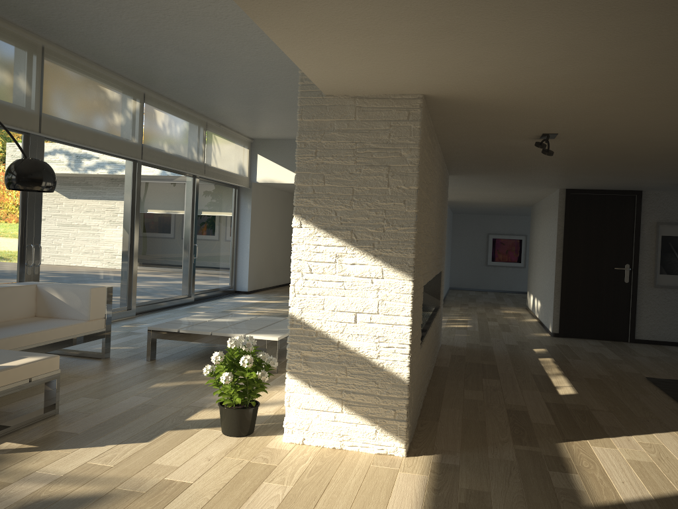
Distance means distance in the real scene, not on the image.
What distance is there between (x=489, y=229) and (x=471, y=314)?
5.54 metres

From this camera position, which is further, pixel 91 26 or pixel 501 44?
pixel 91 26

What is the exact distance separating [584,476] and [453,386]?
181cm

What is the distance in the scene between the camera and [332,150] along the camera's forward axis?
3.25m

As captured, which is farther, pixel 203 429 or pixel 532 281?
pixel 532 281

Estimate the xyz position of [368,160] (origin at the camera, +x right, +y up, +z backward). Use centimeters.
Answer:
(16, 47, -320)

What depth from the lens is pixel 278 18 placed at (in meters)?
2.15

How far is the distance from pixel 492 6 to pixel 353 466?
2237mm

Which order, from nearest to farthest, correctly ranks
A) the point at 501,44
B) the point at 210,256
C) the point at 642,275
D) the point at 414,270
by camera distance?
the point at 501,44 < the point at 414,270 < the point at 642,275 < the point at 210,256

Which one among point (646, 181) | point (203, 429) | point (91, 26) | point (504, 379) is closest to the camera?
point (203, 429)

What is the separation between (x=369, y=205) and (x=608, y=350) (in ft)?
16.2

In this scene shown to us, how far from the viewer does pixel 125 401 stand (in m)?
3.97

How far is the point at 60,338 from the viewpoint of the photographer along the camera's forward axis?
4648mm

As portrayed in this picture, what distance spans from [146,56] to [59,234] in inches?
84.7

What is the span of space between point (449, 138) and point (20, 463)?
341 centimetres

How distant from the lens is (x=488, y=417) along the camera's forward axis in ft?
13.0

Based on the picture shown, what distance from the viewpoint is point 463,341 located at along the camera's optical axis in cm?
705

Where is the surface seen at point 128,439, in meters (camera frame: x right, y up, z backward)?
(-1.17, -1.07, -3.25)

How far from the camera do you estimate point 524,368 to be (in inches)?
221

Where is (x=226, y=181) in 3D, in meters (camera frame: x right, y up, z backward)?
(-2.00, 1.17, -10.48)

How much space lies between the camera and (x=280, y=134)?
10.9 meters

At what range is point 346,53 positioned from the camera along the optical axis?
2.51m

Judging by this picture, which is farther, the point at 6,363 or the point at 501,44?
the point at 6,363
